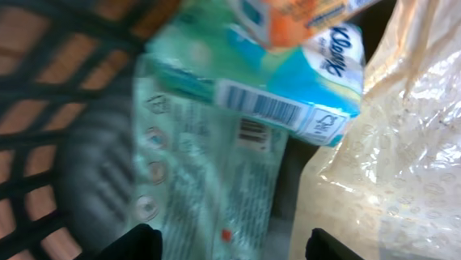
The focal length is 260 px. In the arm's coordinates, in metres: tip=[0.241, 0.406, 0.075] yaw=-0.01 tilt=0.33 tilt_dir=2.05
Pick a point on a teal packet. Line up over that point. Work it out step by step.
Teal packet: at (208, 156)
Where the gripper would land: (239, 207)
Offset right in the picture: about -0.016 m
Offset up in the picture: about 0.023 m
Picture right, in the arm's axes = (cos(yaw), sin(yaw)) = (cos(-0.01), sin(-0.01)) = (1.000, -0.010)
Picture up, in the arm's axes = (-sin(yaw), cos(yaw)) = (0.010, 1.000)
Move = offset right * picture right + offset up * picture up = -0.016 * (1.000, -0.010) + 0.023 * (0.010, 1.000) = (-0.016, 0.023) m
New position = tip + move = (0.241, 0.406) + (-0.016, 0.023) = (0.225, 0.429) m
Length of the move = sqrt((-0.016)^2 + 0.023^2) = 0.028 m
Lined up before the move (within 0.02 m)? 0.028 >= 0.02, so no
